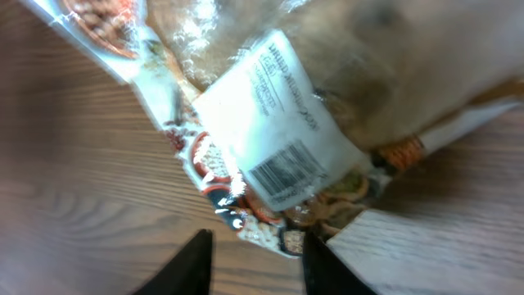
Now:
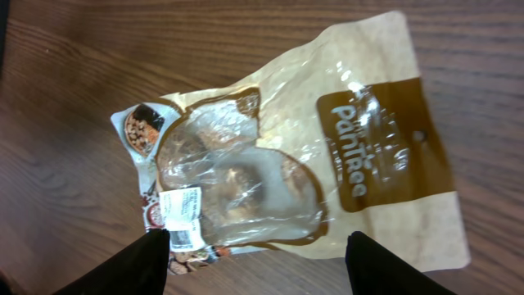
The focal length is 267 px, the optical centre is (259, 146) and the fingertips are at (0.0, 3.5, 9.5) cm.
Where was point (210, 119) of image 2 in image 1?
out of view
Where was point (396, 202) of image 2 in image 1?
out of view
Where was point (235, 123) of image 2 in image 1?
out of view
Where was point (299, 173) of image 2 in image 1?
out of view
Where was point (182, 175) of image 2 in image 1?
[226, 26]
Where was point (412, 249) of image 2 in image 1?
out of view
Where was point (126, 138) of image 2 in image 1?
[85, 32]
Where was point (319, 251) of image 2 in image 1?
out of view
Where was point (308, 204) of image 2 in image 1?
out of view
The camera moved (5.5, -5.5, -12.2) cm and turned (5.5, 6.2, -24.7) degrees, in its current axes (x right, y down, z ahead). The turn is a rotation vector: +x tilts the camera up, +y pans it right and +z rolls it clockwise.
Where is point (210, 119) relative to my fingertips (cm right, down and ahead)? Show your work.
Same point in image 1: out of view, so can't triangulate
Estimated depth ≈ 19.3 cm
Right of the camera = (x - centre x) × depth / focal length = (210 - 259) × 19.3 / 267 = -3.5 cm
Down from the camera = (y - centre y) × depth / focal length = (119 - 146) × 19.3 / 267 = -2.0 cm
Offset = (right, down, depth) - fingertips = (-3.5, -2.0, 19.3) - (0.0, 3.5, 9.5) = (-3.5, -5.5, 9.8) cm
Between the fingers? no
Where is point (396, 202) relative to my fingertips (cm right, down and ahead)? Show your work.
Same point in image 1: out of view, so can't triangulate
Estimated depth ≈ 14.5 cm
Right of the camera = (x - centre x) × depth / focal length = (396 - 259) × 14.5 / 267 = 7.4 cm
Down from the camera = (y - centre y) × depth / focal length = (202 - 146) × 14.5 / 267 = 3.0 cm
Offset = (right, down, depth) - fingertips = (7.4, 3.0, 14.5) - (0.0, 3.5, 9.5) = (7.4, -0.5, 5.0) cm
Between the fingers? no
